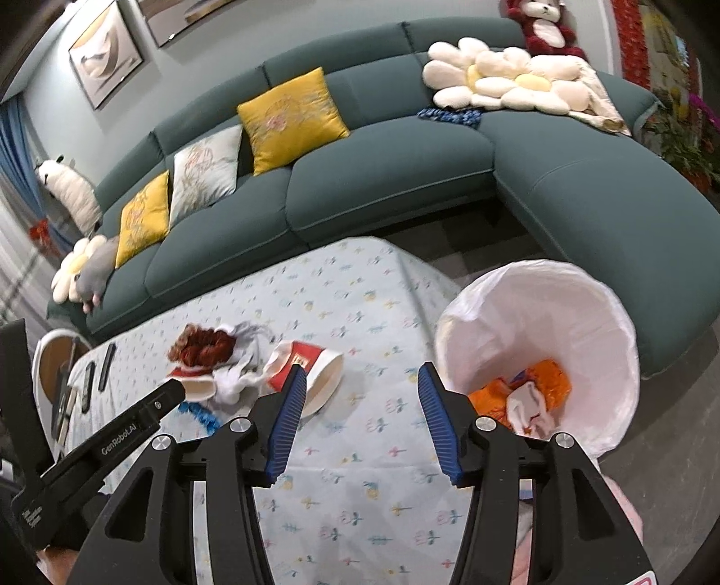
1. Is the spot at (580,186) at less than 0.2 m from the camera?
No.
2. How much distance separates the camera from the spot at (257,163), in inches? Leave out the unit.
41.0
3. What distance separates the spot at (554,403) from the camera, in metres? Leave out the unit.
0.358
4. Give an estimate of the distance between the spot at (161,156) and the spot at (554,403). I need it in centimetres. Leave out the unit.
193.0
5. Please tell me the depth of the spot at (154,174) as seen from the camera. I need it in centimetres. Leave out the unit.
113.1
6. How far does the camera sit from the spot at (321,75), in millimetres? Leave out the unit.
922
